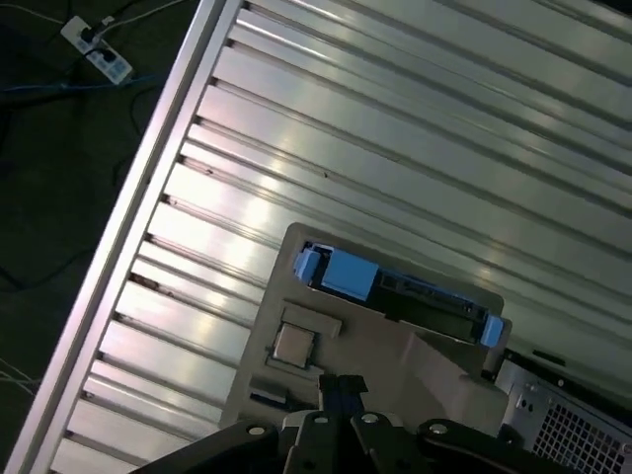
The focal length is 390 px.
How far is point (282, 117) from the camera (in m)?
0.370
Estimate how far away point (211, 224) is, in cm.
36.7
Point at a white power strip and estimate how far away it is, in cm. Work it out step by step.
Position in the image: (117, 69)
Edges: (88, 60), (106, 42)
Size in the image = sqrt((106 - 88)^2 + (60 - 42)^2) = 25 px
True size: about 7.4 cm
Distance from the camera = focal length * true size / size in the image = 390 * 7.4 / 25 = 115.4 cm
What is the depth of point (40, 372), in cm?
119.6
